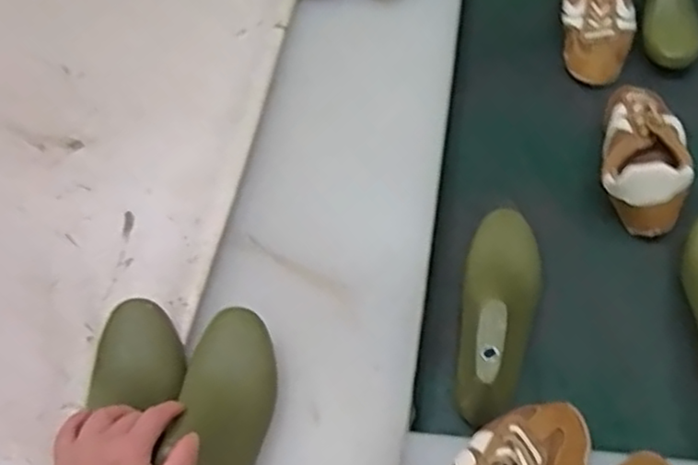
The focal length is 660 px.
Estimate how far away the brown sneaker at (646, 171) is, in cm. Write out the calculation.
Edge pixels: (651, 91), (640, 237)
Physical span across the line of sight ≈ 17.4 cm
Span in pixels = sqrt((651 - 640)^2 + (237 - 91)^2) = 146 px
Distance = focal length * physical span / span in pixels = 660 * 17.4 / 146 = 78.7 cm
